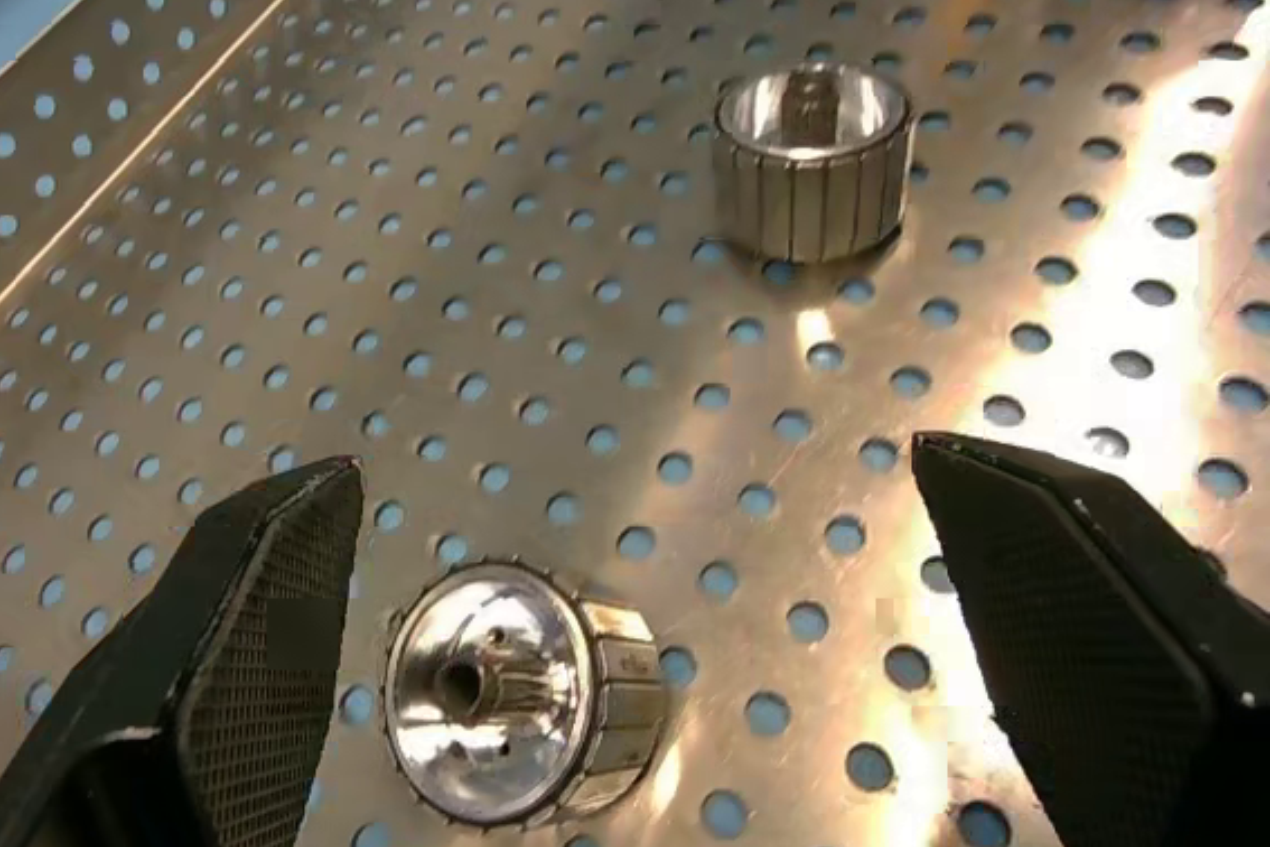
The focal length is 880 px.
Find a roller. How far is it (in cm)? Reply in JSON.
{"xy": [520, 695], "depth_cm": 12.3}
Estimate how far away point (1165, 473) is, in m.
0.14
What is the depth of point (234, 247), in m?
0.23
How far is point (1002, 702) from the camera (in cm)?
8.7
